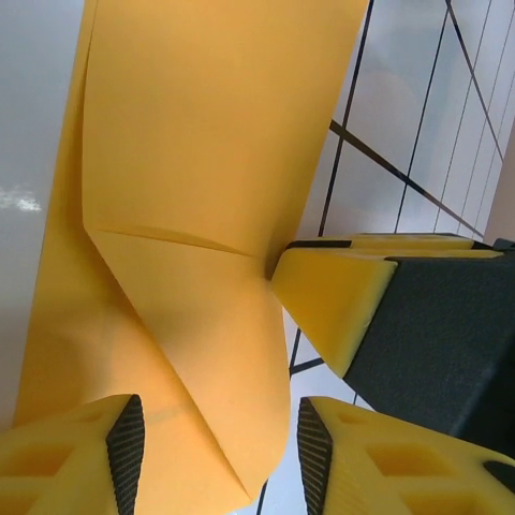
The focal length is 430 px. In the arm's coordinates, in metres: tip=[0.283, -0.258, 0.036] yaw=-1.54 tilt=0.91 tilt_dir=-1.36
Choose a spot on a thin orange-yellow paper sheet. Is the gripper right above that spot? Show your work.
Thin orange-yellow paper sheet: at (203, 99)
Going straight down, the gripper lands at: (140, 373)
Offset right in the image ≈ 0.024 m
Offset up in the image ≈ 0.066 m
Image right, in the arm's axes = (cos(yaw), sin(yaw)) = (cos(-1.54), sin(-1.54)) = (0.031, -1.000)
Image up, in the arm's axes = (-sin(yaw), cos(yaw)) = (1.000, 0.031)
Move = offset right × image right + offset up × image up = 0.024 × (0.031, -1.000) + 0.066 × (1.000, 0.031) = (0.067, -0.022) m
New position = tip + move = (0.283, -0.258) + (0.067, -0.022) = (0.350, -0.280) m
Length of the move = √(0.067² + (-0.022)²) = 0.071 m
Lined up (within 0.02 m)? 0.071 ≥ 0.02, so no
